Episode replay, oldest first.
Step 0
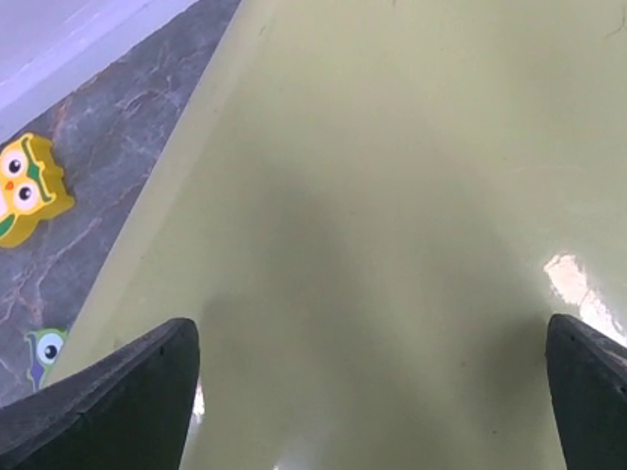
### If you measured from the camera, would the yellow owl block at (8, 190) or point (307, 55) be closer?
Looking at the yellow owl block at (8, 190) and point (307, 55), the camera sits closer to point (307, 55).

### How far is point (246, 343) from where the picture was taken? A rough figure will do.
Point (246, 343) is at a depth of 16 centimeters.

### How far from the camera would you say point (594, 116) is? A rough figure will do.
Along the camera's viewing axis, point (594, 116) is 15 centimeters out.

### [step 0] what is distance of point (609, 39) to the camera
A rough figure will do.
The scene depth at point (609, 39) is 15 centimeters.

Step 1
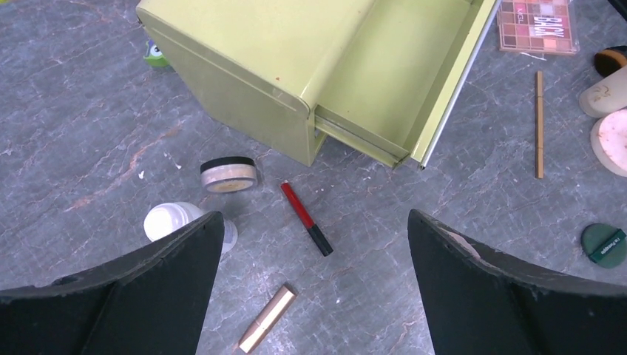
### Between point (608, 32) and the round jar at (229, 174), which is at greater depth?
In this photo, of point (608, 32) and the round jar at (229, 174), the more distant one is point (608, 32).

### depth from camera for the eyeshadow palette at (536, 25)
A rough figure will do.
The range from the camera to the eyeshadow palette at (536, 25) is 45 centimeters.

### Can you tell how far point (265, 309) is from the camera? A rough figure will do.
The distance from the camera to point (265, 309) is 35 centimeters.

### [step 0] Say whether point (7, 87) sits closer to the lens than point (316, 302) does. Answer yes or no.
no

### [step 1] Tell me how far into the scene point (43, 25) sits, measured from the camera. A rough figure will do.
Looking through the camera, point (43, 25) is about 45 centimeters away.

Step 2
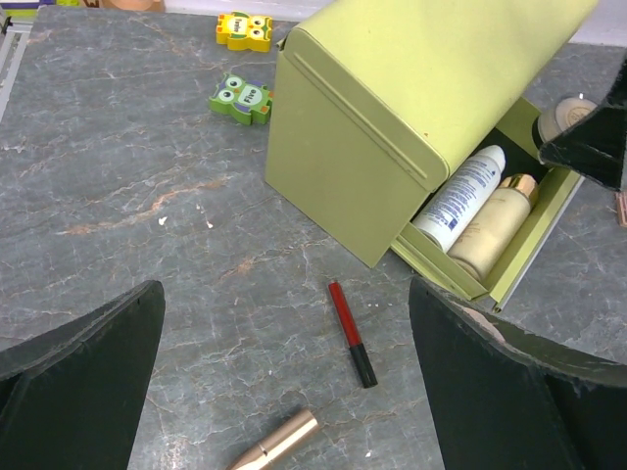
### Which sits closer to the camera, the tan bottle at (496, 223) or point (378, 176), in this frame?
Out of the tan bottle at (496, 223) and point (378, 176), closest to the camera is point (378, 176).

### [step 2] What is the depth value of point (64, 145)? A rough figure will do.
The photo places point (64, 145) at a depth of 44 centimeters.

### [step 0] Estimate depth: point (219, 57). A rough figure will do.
In camera coordinates, point (219, 57) has a depth of 17 centimeters.

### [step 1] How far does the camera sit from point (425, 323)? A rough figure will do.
Looking through the camera, point (425, 323) is about 36 centimeters away.

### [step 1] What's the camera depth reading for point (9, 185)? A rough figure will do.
The estimated depth of point (9, 185) from the camera is 40 centimeters.

